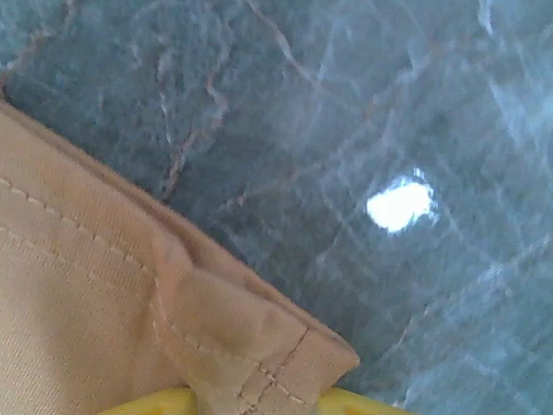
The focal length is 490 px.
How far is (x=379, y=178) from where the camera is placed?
8.1 cm

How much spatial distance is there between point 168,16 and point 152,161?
21 millimetres

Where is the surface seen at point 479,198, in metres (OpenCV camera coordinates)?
(0.034, -0.001, 0.085)

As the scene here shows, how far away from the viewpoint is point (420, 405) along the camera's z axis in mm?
100

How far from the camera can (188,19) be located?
69 mm

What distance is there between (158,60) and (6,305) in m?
0.046

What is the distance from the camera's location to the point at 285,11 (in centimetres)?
7.0

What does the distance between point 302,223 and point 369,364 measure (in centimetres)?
3.3

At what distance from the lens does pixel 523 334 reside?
97 millimetres

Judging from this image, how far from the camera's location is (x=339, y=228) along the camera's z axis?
0.083 metres

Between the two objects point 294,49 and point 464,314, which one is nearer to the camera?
point 294,49

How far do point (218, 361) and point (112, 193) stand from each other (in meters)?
0.031

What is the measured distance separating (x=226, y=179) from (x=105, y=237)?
2.1cm

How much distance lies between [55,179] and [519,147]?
73 millimetres

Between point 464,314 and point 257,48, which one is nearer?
point 257,48

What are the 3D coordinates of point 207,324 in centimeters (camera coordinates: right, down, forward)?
(-1.1, 1.8, 7.6)

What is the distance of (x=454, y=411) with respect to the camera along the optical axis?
10.2 cm

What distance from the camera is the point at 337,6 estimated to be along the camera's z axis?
0.071 metres

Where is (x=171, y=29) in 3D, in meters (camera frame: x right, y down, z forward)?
(-0.015, -0.025, 0.069)

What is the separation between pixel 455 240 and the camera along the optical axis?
8.7cm
